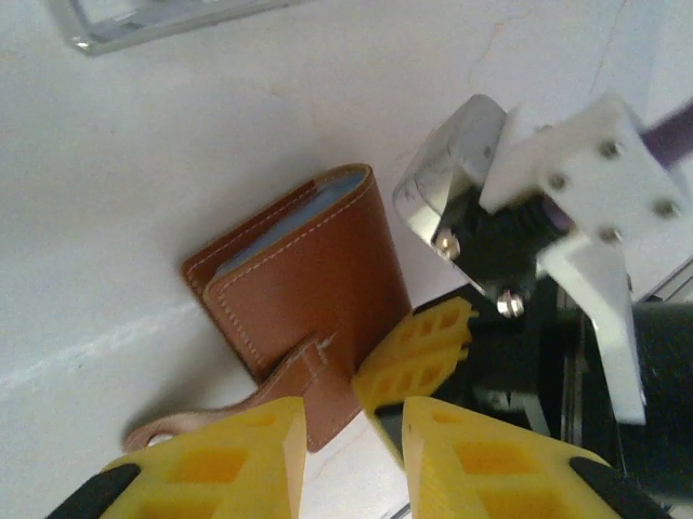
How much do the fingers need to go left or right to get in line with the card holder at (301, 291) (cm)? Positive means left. 1.8
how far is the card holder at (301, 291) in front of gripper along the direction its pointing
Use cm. 6.0
